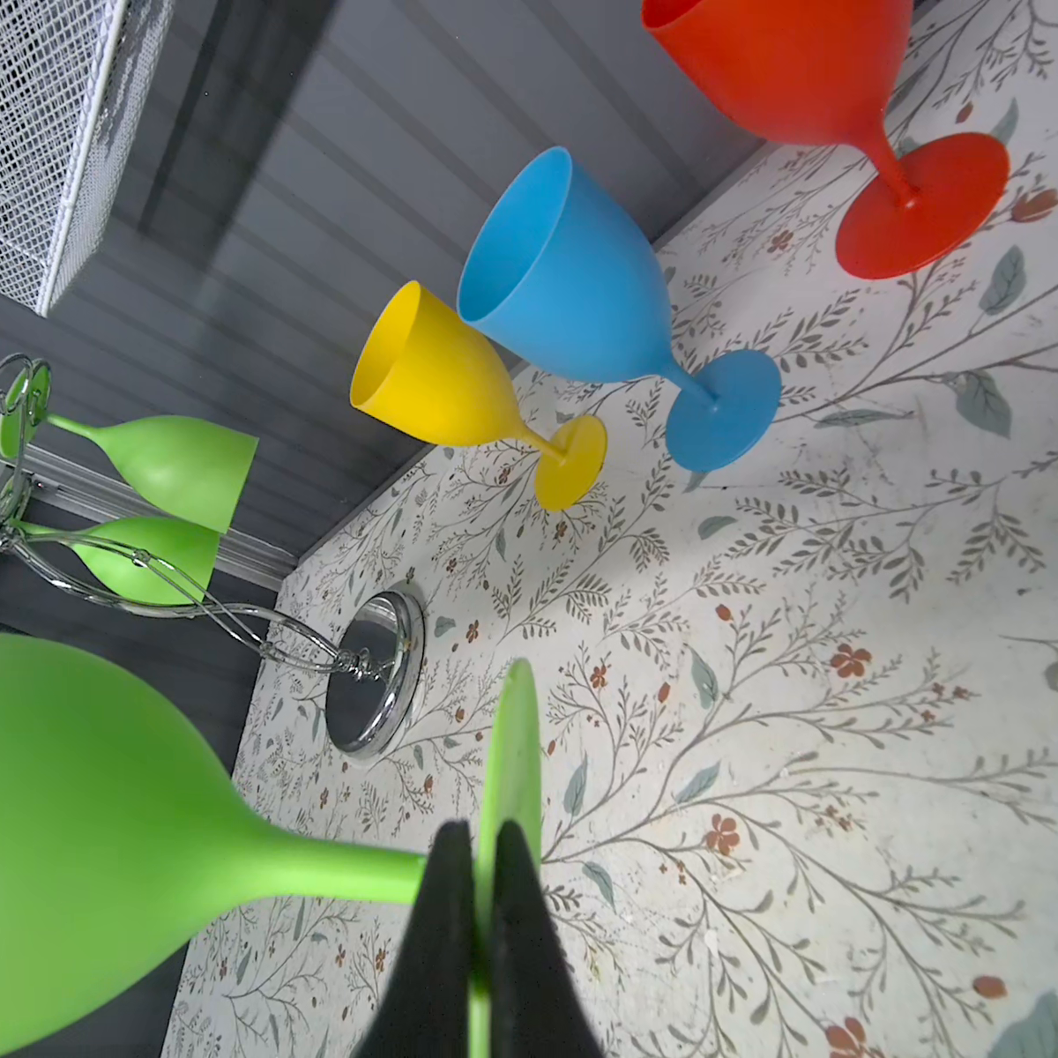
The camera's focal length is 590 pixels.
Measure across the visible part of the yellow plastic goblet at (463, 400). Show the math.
Real size ≈ 18.6 cm
Edge pixels: (370, 333), (588, 490)
Size in the image = √((588 − 370)² + (490 − 333)²) = 269 px
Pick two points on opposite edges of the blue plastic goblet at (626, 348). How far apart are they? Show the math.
Real size ≈ 18.4 cm
Edge pixels: (492, 210), (734, 459)
Size in the image = √((734 − 492)² + (459 − 210)²) = 347 px
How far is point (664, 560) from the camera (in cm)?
34.8
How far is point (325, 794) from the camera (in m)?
0.56
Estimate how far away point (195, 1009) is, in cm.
61.0
